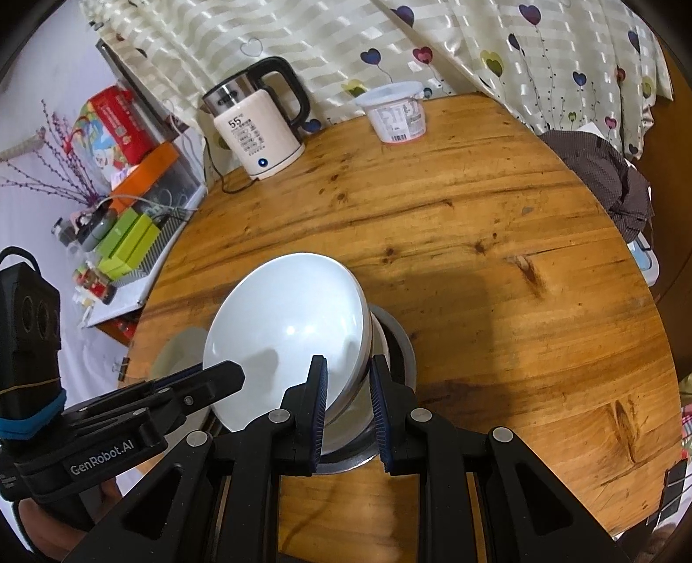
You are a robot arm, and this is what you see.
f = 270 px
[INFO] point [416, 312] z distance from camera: 0.218m
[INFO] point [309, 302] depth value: 0.166m
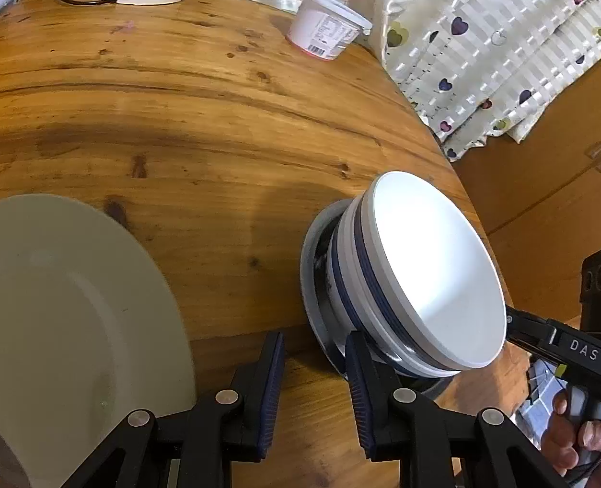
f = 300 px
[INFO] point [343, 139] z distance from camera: 0.288m
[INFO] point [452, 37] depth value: 0.618m
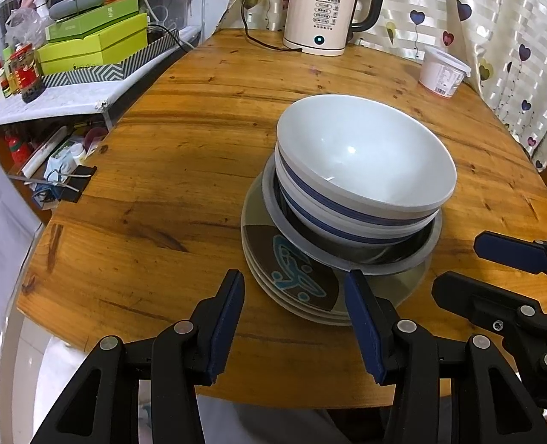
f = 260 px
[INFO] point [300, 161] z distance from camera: 0.119m
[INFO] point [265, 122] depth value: 0.302m
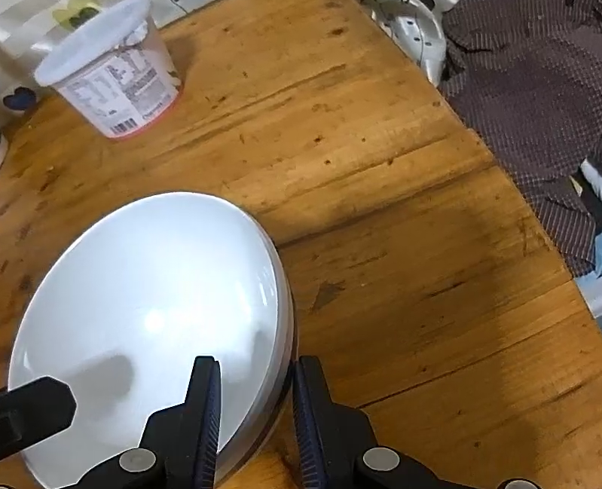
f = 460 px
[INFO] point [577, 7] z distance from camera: 0.463m
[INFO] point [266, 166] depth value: 0.284m
